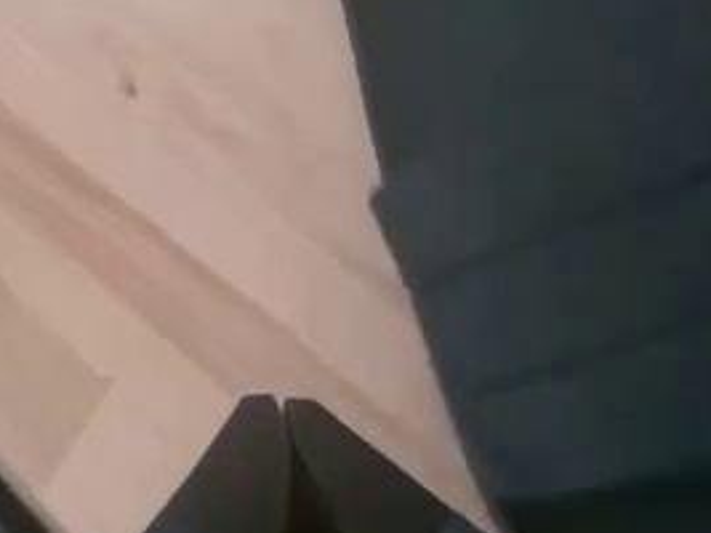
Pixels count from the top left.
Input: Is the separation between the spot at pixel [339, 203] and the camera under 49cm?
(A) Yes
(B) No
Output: A
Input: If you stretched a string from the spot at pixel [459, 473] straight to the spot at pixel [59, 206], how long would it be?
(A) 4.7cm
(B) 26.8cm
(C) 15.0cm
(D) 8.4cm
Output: C
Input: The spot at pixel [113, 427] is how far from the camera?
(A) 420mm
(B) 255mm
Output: B
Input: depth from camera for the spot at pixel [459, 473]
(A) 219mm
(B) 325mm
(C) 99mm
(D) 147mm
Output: A
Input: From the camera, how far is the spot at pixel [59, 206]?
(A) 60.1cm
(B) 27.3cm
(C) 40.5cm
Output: B
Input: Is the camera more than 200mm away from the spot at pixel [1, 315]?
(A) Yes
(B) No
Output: A
